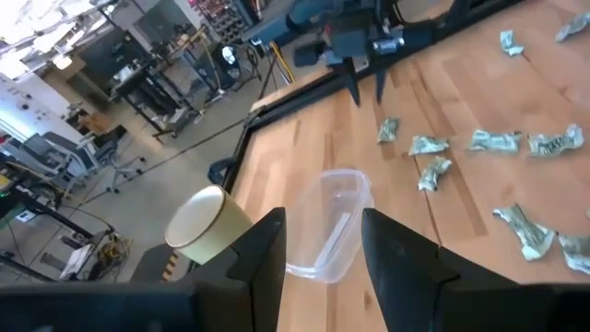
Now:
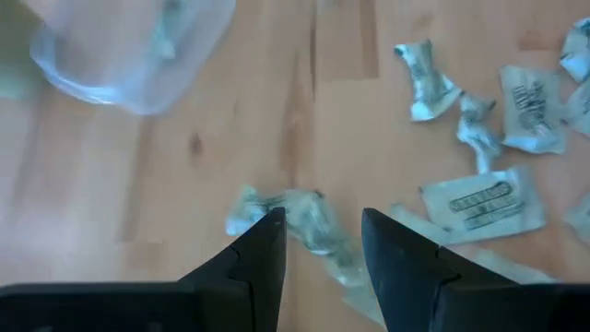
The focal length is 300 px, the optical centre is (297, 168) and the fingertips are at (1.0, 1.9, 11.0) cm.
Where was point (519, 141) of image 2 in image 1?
out of view
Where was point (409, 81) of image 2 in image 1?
[512, 232]
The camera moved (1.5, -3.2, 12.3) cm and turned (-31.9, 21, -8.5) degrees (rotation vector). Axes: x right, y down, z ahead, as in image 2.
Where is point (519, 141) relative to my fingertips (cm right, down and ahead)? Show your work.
In image 1: out of view, so can't triangulate
Depth by eye ≈ 16.6 cm
Right of the camera ≈ 12.5 cm
Down from the camera ≈ -1.5 cm
From the fingertips = (right, down, depth) − fingertips = (12.5, -1.5, 16.6) − (1.0, 1.9, 11.0) = (11.5, -3.4, 5.6) cm
If I closed now, would that point be between the fingertips? no
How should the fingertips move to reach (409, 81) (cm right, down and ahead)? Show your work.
In image 1: (512, 232)
Lens distortion: small, but the parallax is too slight for a reliable depth
Depth by eye ≈ 19.5 cm
Right of the camera = (x − centre x) × depth / focal length = (409 − 297) × 19.5 / 300 = 7.3 cm
Down from the camera = (y − centre y) × depth / focal length = (81 − 168) × 19.5 / 300 = -5.7 cm
From the fingertips = (right, down, depth) − fingertips = (7.3, -5.7, 19.5) − (1.0, 1.9, 11.0) = (6.3, -7.6, 8.5) cm
If I closed now, would that point be between the fingertips? no
